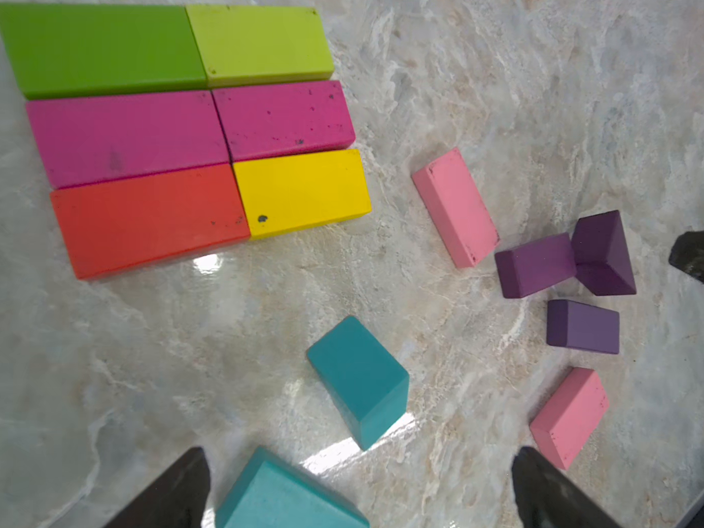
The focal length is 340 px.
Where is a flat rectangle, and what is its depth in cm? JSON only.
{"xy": [200, 132], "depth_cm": 13.7}
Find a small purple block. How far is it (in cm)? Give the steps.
Location: (581, 326)
Edge pixels: (579, 349), (586, 304)
Apparent span = √((586 - 579)² + (349 - 304)²) = 46 px
Physical span ≈ 3.0 cm
Depth = focal length · physical span / apparent span = 340 · 3.0 / 46 = 22.2 cm
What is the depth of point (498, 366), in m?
0.215
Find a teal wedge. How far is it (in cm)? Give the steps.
Location: (358, 379)
Edge pixels: (322, 337), (394, 422)
Apparent span = √((394 - 322)² + (422 - 337)²) = 111 px
Physical span ≈ 5.0 cm
Depth = focal length · physical span / apparent span = 340 · 5.0 / 111 = 15.3 cm
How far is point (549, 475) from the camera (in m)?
0.079
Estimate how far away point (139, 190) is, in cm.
12.6
